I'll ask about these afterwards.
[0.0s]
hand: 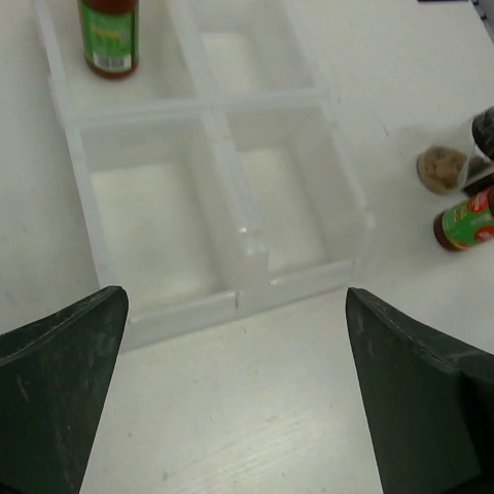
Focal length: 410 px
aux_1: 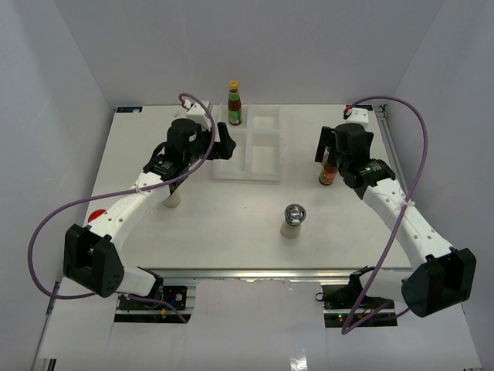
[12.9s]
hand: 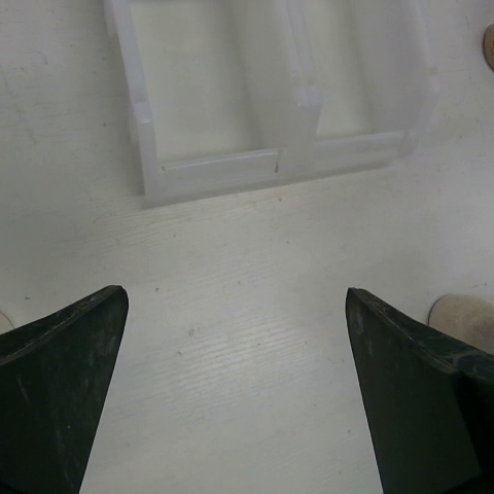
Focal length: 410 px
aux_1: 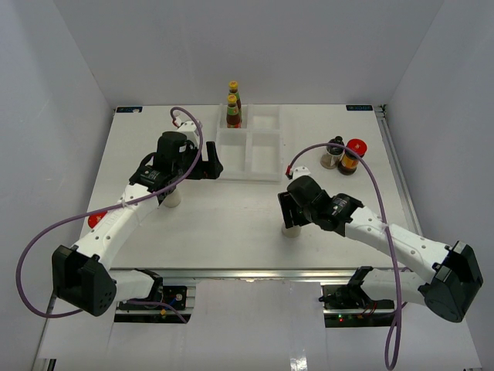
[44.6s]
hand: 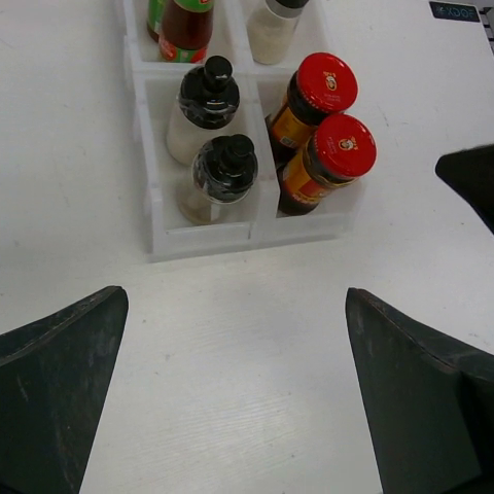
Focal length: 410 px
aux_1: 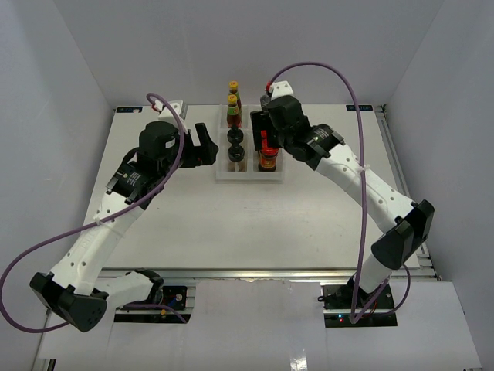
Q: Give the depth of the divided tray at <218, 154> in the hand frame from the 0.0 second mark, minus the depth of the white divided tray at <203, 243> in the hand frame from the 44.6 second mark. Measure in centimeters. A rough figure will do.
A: -9 cm
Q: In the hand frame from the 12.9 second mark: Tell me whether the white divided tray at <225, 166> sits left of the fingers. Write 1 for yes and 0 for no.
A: 1
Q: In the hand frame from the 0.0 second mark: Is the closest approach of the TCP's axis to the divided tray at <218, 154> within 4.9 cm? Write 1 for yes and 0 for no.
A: 0
